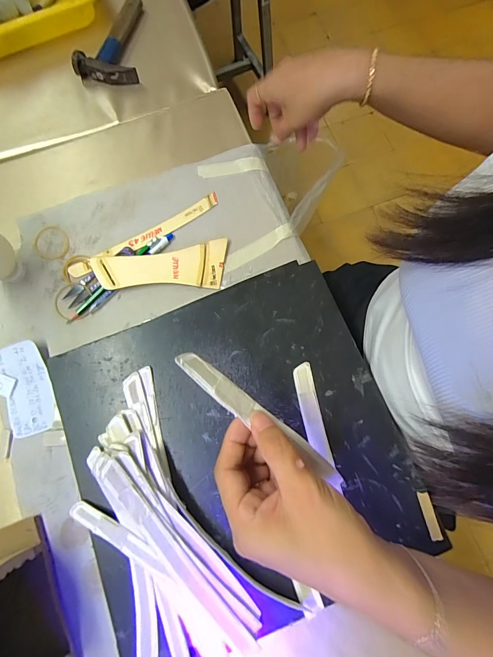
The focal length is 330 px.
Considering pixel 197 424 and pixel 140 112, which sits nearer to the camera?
pixel 197 424

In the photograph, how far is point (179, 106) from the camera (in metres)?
0.481

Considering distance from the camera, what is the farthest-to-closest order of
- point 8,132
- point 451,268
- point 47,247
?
point 8,132 > point 47,247 > point 451,268

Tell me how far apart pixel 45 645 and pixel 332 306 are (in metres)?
0.423

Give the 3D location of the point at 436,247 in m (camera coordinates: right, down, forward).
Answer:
(0.118, -0.051, 0.207)

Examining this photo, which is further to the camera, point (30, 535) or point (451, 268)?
point (30, 535)

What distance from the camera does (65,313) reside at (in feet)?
1.302

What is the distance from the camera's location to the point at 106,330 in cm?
39.5

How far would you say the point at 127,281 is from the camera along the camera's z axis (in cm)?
39.6

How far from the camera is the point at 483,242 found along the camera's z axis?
0.185 metres

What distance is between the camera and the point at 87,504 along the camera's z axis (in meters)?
0.306

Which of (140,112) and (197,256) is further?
(140,112)

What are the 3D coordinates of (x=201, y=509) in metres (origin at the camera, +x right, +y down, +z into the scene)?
(-0.041, 0.168, 0.308)

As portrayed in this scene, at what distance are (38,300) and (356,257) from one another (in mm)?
1105

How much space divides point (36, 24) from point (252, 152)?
0.364 meters

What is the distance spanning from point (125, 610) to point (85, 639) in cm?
7.8

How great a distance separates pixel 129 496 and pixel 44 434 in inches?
5.69

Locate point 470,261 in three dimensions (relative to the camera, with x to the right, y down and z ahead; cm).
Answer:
(13.1, -3.9, 19.4)

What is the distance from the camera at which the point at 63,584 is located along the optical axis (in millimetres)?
332

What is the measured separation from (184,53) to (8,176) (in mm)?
312

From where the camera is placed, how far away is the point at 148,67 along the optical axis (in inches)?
19.51

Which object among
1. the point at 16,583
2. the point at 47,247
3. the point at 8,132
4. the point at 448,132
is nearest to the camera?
the point at 16,583

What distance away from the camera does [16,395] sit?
37.4cm
